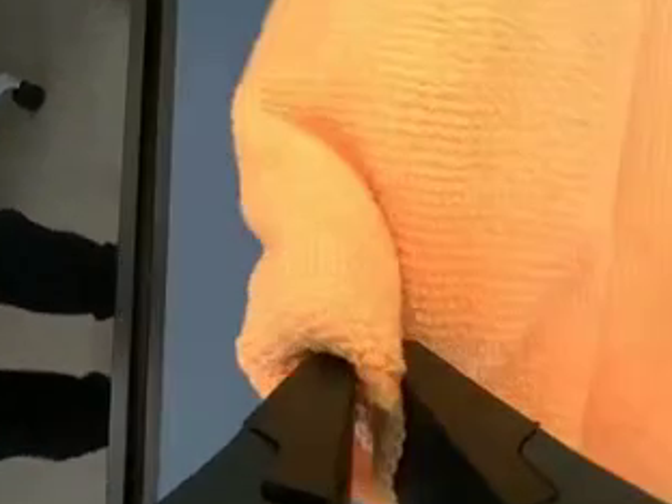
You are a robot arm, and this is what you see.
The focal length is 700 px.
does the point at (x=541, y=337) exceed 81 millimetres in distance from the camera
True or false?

true

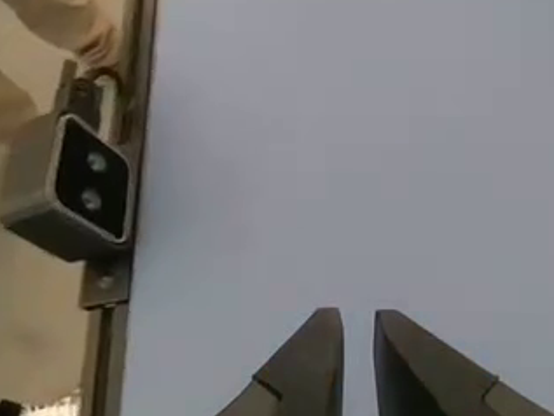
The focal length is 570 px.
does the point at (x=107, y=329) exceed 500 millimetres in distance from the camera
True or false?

false

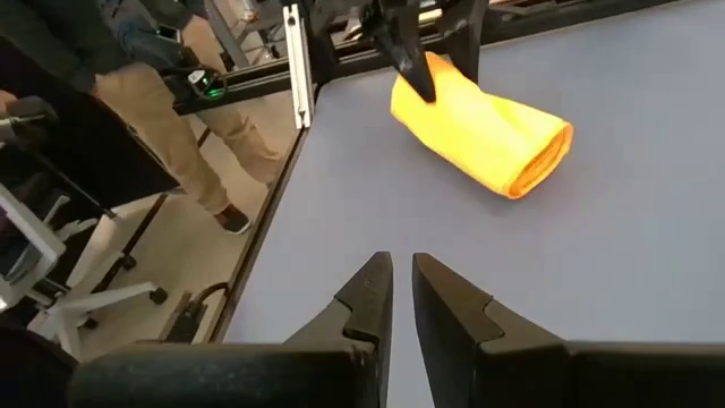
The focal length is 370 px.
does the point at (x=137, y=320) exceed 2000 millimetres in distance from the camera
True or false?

false

